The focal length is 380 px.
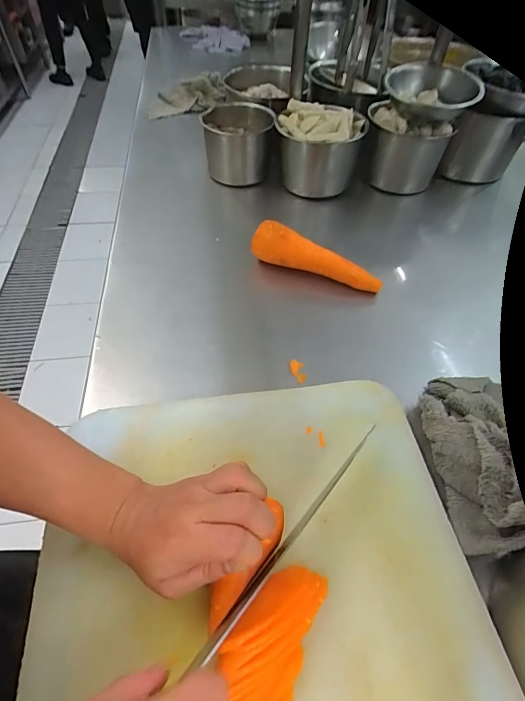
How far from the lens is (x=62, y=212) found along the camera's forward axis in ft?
6.607

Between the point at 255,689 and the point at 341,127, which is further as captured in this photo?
the point at 341,127

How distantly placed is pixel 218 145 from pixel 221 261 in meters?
0.225

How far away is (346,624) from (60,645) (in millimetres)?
212

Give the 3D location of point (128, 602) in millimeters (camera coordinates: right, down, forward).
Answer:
(-105, 197, 300)

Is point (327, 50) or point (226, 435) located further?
point (327, 50)

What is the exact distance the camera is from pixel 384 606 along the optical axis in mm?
305

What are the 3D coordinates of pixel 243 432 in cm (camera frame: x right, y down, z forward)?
(-1.9, 8.2, 38.3)

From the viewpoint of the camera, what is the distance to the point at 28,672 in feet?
0.874

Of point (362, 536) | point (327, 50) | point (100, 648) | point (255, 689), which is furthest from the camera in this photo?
point (327, 50)

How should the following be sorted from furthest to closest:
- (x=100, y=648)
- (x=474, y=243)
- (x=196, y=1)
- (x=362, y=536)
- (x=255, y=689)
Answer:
(x=196, y=1)
(x=474, y=243)
(x=362, y=536)
(x=100, y=648)
(x=255, y=689)

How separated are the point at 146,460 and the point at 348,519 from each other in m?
0.194

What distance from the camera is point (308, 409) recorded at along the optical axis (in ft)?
1.295

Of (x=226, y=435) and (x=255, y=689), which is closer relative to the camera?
(x=255, y=689)

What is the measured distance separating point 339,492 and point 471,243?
1.621ft

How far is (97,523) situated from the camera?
285 millimetres

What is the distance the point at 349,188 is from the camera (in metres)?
0.724

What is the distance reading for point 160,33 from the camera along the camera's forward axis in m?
1.309

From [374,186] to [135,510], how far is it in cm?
71.1

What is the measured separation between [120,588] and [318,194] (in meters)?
0.677

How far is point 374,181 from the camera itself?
0.740 m

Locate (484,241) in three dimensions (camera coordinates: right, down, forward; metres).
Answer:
(0.362, -0.178, 0.626)

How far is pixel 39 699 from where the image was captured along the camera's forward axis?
0.844ft
